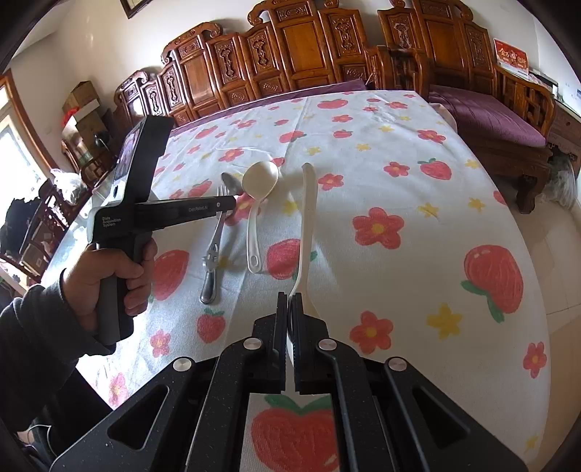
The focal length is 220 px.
> distance camera the spot at pixel (224, 147)
Tell me briefly.
I'd say 0.462 m.
> distance camera the spot at pixel (254, 261)
Tell me briefly.
I'd say 0.237 m.
> distance camera the spot at pixel (157, 175)
Tell me briefly.
I'd say 0.503 m.
> distance camera the spot at pixel (426, 253)
Tell me briefly.
I'd say 0.187 m.
